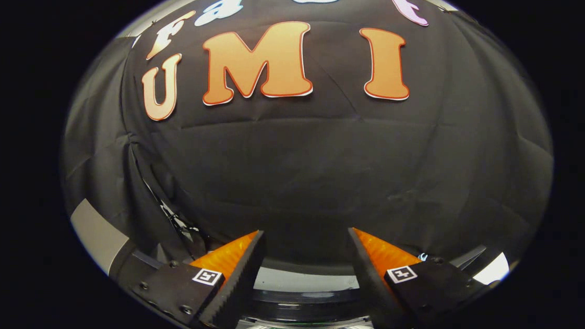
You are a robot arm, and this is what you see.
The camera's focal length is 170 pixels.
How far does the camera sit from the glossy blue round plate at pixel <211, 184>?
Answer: I can't answer that: there isn't a glossy blue round plate in the photo.
How far from the camera would you say the spot at pixel <327, 273> is?
Answer: 735 mm
Roughly how far is the spot at pixel <432, 180> from the black cloth wall at pixel <307, 171> in the actual scene?
Answer: 529 mm
